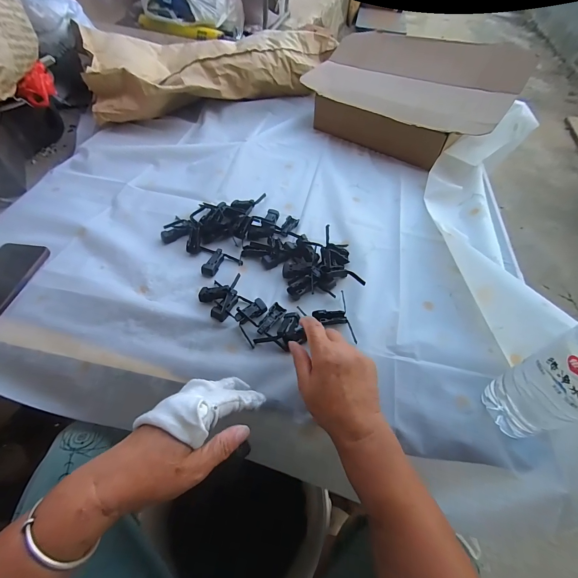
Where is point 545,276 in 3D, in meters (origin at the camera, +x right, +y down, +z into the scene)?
(1.085, -0.053, 1.247)

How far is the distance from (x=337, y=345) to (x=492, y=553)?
2.487 feet

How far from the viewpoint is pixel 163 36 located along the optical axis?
1.282 m

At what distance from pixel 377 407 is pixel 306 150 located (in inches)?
22.94

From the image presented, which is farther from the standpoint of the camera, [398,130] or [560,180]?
[560,180]

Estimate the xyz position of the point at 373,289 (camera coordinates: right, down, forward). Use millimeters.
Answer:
(126, 1, 436)

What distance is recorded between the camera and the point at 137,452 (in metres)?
0.230

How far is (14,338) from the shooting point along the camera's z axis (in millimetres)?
391

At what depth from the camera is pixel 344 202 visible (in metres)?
0.570

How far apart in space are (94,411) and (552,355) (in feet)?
1.605

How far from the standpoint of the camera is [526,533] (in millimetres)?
667

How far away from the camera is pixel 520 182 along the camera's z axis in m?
1.498

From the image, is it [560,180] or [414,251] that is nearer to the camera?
[414,251]

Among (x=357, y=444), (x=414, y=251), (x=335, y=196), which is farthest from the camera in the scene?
(x=335, y=196)

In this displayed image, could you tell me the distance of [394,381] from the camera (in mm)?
358

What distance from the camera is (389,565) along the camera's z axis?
0.255m

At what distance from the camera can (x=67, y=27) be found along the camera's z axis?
79.3cm

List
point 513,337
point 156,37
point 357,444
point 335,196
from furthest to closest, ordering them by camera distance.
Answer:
point 156,37 > point 335,196 > point 513,337 > point 357,444

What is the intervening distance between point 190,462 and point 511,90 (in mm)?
816

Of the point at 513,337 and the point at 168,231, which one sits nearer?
the point at 513,337

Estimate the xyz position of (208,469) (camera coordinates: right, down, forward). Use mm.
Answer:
(-68, 153, 249)

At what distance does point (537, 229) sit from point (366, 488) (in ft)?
5.414

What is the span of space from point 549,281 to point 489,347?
117.1 centimetres
